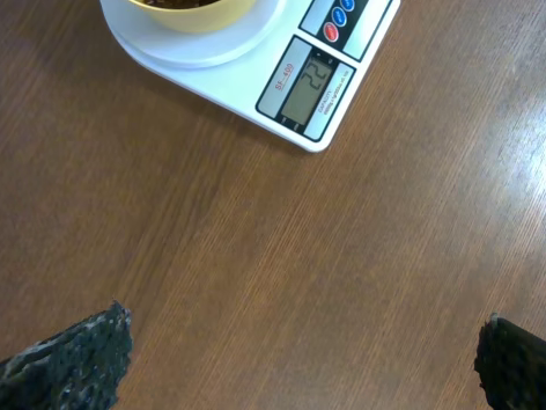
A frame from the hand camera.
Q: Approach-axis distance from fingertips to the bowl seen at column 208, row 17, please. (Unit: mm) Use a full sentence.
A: For the fingertips to be even with the bowl seen at column 208, row 17, the arm must advance 197 mm.
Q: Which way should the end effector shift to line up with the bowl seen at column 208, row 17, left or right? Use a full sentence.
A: In this image, the bowl seen at column 208, row 17 sits on the gripper's left.
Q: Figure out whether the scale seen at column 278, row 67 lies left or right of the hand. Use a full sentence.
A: To center on the scale seen at column 278, row 67, the arm must translate left.
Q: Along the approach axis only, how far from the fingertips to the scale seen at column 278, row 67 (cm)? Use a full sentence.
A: The gripper's remaining advance to be level with the scale seen at column 278, row 67 is 23.2 cm.
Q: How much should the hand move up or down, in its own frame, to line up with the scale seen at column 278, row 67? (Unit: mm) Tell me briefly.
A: Move the gripper 38 mm up.
